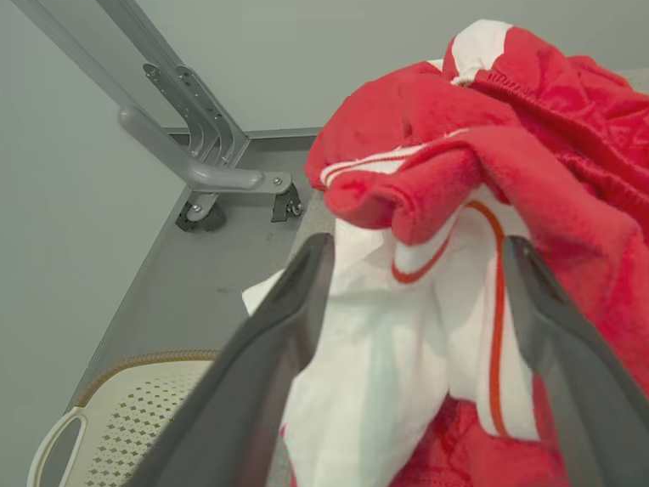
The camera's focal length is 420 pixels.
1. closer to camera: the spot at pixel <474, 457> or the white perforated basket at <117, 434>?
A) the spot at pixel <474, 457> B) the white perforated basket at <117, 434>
A)
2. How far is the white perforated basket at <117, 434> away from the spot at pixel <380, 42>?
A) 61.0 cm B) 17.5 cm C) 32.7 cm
A)
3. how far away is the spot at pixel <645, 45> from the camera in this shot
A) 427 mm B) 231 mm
A)
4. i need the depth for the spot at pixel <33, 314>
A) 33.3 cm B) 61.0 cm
B)
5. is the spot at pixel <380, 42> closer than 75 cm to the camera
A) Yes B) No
A)
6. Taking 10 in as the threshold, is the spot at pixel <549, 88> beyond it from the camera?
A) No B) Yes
A)
